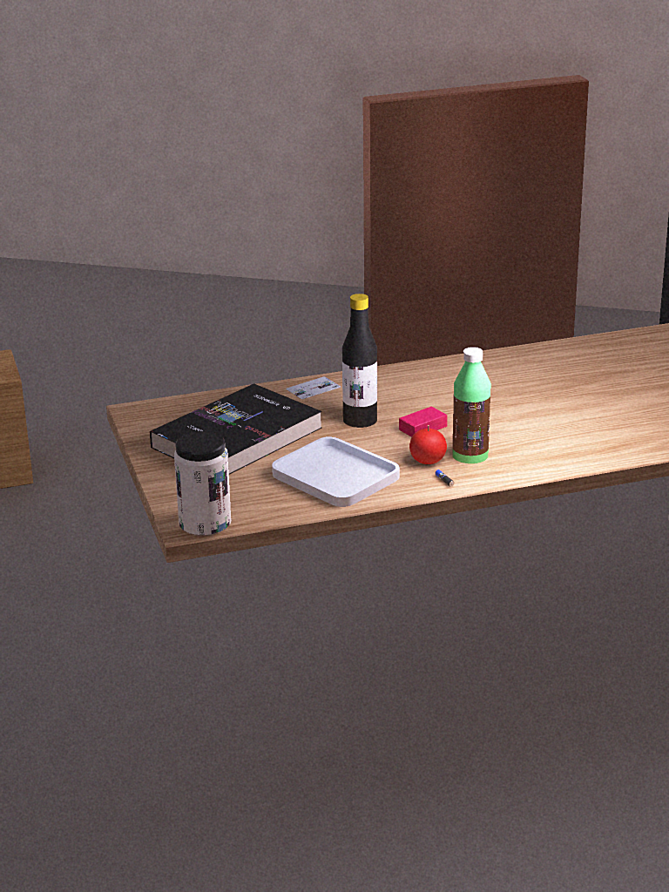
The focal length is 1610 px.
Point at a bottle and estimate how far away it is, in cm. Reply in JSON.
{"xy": [471, 410], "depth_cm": 262.3}
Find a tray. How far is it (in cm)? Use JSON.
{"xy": [335, 471], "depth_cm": 264.6}
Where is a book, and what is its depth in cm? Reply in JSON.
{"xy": [244, 425], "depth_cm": 273.3}
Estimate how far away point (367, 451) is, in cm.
267.6
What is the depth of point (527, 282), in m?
4.587
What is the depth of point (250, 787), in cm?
311.5
